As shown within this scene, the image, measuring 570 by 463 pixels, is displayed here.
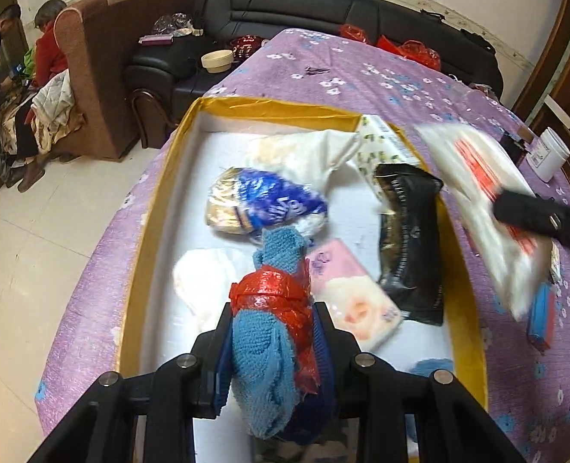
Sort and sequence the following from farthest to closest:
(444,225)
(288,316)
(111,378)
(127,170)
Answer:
(127,170)
(444,225)
(288,316)
(111,378)

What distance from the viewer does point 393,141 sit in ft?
0.72

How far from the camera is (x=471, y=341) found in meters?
0.15

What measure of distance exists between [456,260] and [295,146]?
6.51 inches

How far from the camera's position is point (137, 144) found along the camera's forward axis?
1307 millimetres

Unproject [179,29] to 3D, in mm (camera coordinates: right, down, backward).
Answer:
(-566, -1133, -1057)

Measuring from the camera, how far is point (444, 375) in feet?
0.21

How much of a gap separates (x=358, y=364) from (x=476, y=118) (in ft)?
2.02

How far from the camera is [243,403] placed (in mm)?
80

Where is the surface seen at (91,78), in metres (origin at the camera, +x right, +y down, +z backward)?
(-0.823, -0.673, -0.767)

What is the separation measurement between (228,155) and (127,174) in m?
1.24

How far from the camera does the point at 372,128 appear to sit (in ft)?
0.76

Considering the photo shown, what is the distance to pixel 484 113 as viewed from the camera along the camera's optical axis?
0.47 metres

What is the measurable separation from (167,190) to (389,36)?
149.5 centimetres

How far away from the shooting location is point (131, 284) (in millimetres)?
125

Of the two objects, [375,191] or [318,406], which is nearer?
[318,406]

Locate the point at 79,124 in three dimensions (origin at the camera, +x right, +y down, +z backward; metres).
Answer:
(-1.042, -0.565, -0.962)

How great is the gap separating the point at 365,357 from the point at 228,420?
0.357 feet

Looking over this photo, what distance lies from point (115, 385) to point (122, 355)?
5.9 cm

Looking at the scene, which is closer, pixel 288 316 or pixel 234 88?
pixel 288 316

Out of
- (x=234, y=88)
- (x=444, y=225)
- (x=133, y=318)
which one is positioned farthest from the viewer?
(x=234, y=88)

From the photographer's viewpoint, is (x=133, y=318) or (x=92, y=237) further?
(x=92, y=237)

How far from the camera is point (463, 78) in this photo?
42.04 inches
